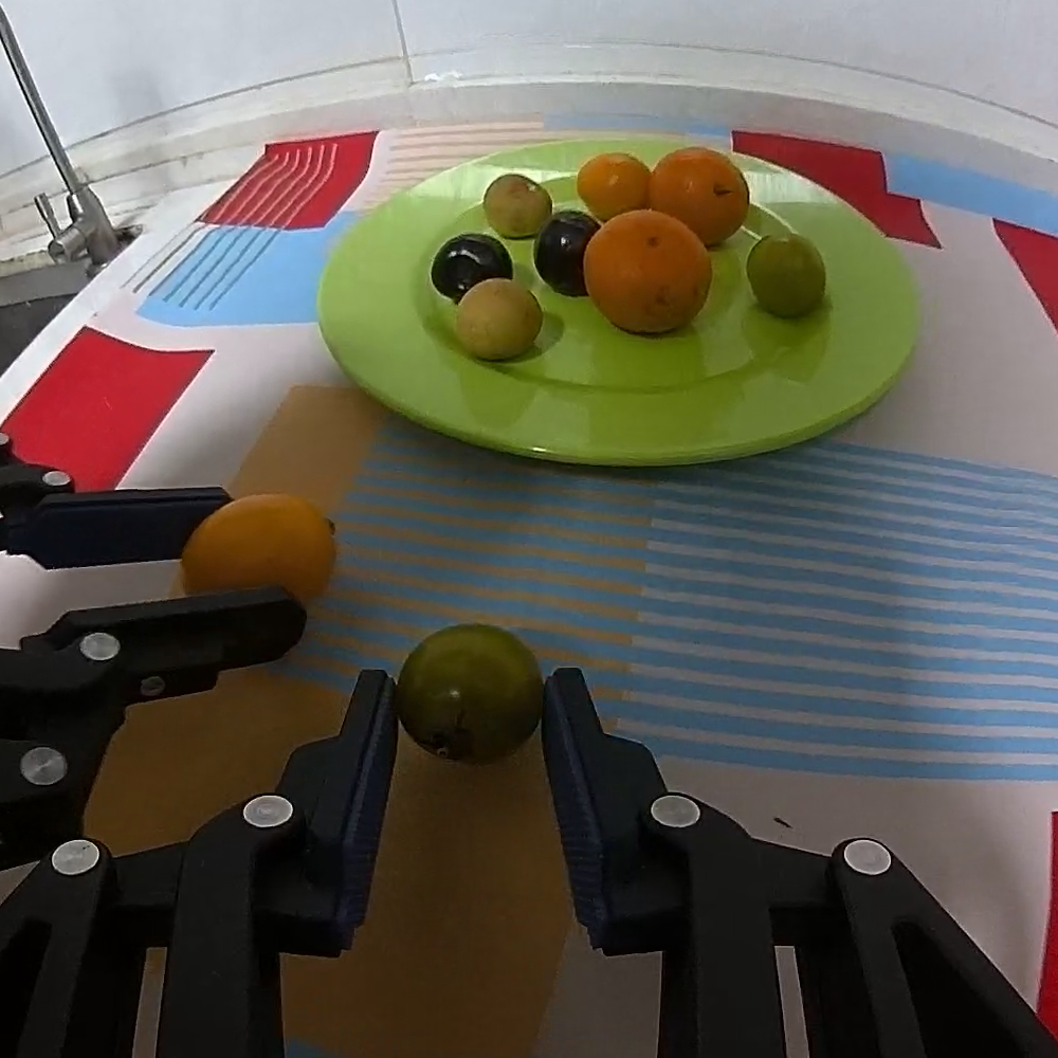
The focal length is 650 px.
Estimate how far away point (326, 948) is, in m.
0.063
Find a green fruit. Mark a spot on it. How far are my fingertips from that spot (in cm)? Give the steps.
Where the fingertips would meet: pixel (474, 692), depth ~ 12.9 cm
Green fruit: pixel (470, 689), depth ~ 10.7 cm
Forward = object depth - fingertip depth = 10.7 - 12.9 = -2.2 cm
Right of the fingertips ~ -0.1 cm
Down from the fingertips ~ -0.7 cm
Distance = sqrt(forward**2 + right**2 + down**2) = sqrt((-2.2)**2 + (-0.1)**2 + (-0.7)**2) = 2.3 cm
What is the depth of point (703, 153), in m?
0.212
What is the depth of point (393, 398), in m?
0.178
